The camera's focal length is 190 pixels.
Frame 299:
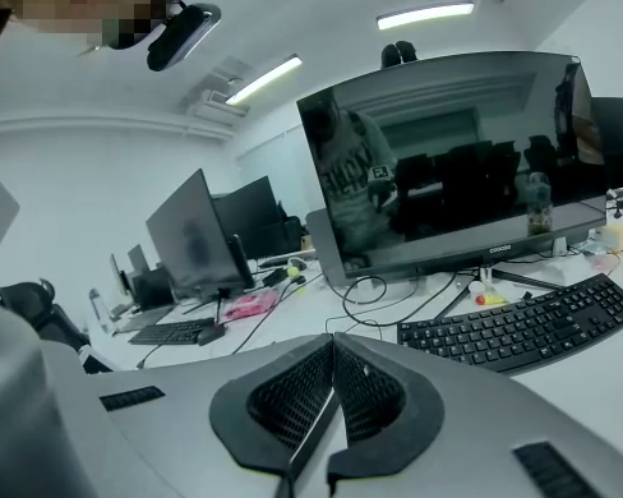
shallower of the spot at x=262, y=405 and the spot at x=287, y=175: the spot at x=262, y=405
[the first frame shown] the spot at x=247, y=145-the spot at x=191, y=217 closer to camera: the spot at x=191, y=217
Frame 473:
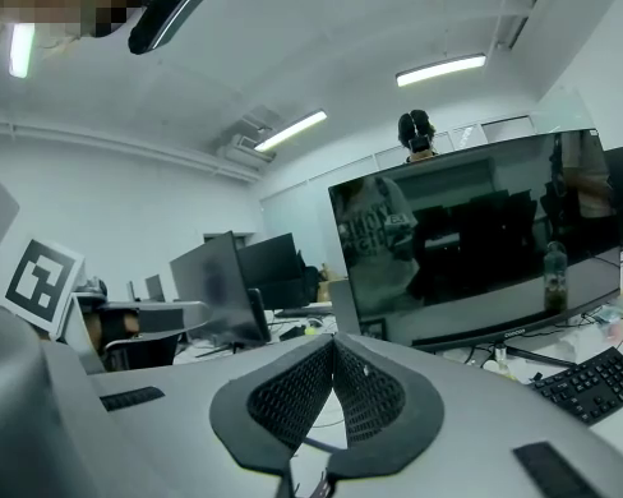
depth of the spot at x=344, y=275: 319 centimeters
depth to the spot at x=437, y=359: 7 centimeters
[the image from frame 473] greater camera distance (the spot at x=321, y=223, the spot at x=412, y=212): the spot at x=321, y=223
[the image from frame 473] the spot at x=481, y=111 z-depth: 180 centimeters
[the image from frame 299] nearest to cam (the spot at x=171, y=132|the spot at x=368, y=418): the spot at x=368, y=418
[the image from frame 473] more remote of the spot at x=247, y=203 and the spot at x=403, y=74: the spot at x=247, y=203
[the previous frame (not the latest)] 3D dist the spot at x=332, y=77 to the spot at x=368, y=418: 357 centimeters
